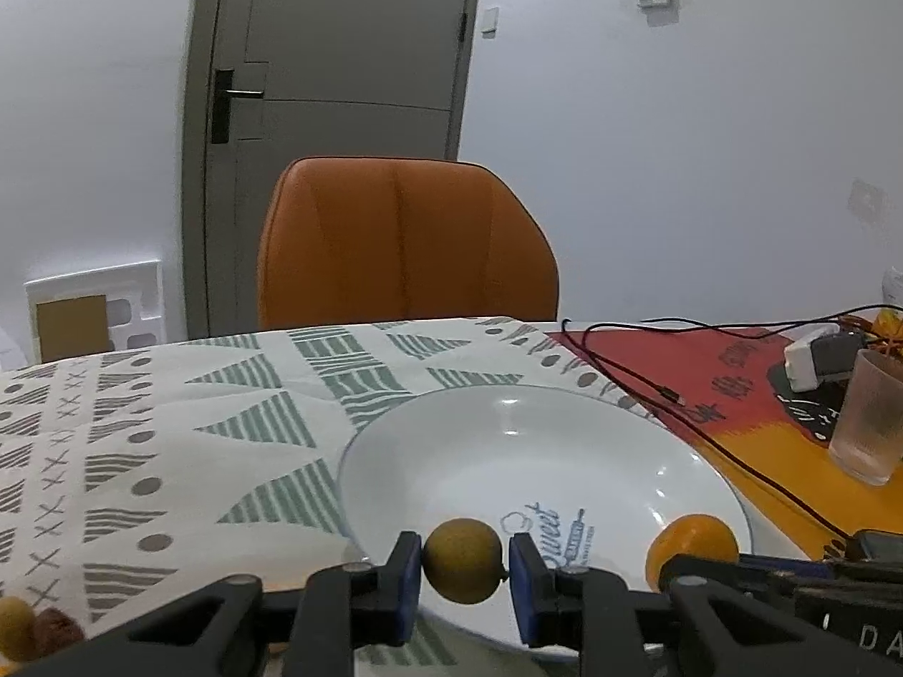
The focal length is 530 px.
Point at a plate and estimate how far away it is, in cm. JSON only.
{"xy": [571, 469], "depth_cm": 31.5}
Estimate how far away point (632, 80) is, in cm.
92.7
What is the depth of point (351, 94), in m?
1.38
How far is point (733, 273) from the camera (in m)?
0.84
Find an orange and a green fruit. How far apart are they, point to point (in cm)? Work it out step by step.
Orange: pixel (694, 534), depth ≈ 18.3 cm
Green fruit: pixel (464, 569), depth ≈ 13.1 cm
Difference across the image ≈ 8.5 cm
Depth difference = 18.3 − 13.1 = 5.2 cm
Straight-line distance = √(difference across the image² + depth difference²) = √(8.5² + 5.2²) = 10.0 cm
